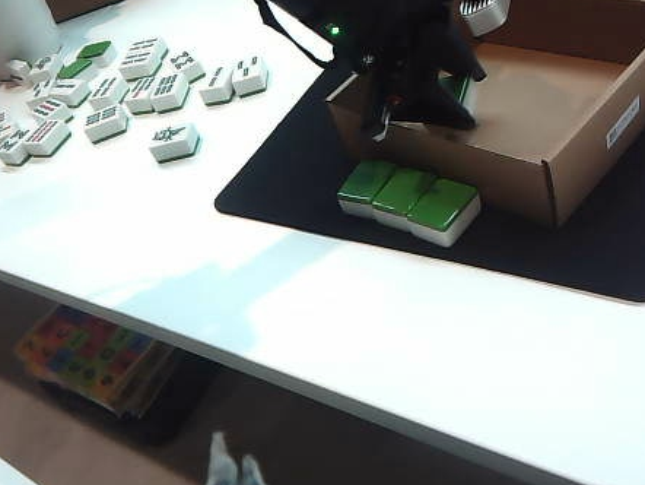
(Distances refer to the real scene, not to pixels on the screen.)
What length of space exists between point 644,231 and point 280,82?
1.350 ft

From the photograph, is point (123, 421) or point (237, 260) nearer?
point (237, 260)

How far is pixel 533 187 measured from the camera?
0.43m

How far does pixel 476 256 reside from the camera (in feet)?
1.50

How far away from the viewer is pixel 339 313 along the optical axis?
0.46 m

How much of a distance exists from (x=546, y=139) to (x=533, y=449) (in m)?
0.25

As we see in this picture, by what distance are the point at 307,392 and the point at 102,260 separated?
0.830 ft

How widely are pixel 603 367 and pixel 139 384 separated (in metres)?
1.10

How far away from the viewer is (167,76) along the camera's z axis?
76.3 centimetres

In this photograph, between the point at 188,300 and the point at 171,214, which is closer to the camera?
the point at 188,300

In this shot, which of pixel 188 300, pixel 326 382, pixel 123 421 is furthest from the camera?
pixel 123 421

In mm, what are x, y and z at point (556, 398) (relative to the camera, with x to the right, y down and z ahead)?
(128, 85, 374)

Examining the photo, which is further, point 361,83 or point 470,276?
point 361,83

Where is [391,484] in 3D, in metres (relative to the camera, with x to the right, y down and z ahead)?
(0.121, 0.423, 1.188)

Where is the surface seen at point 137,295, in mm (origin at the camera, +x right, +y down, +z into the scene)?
(-152, 44, 544)

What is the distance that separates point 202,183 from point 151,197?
0.180 feet

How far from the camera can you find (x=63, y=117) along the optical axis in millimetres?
802

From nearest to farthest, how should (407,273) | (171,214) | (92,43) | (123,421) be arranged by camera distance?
(407,273) < (171,214) < (92,43) < (123,421)

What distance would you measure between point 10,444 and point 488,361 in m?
1.41

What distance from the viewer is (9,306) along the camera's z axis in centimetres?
185.5

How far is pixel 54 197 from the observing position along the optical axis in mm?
696

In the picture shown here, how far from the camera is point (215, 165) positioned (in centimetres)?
64.0

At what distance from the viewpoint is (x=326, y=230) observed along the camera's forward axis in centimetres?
52.3
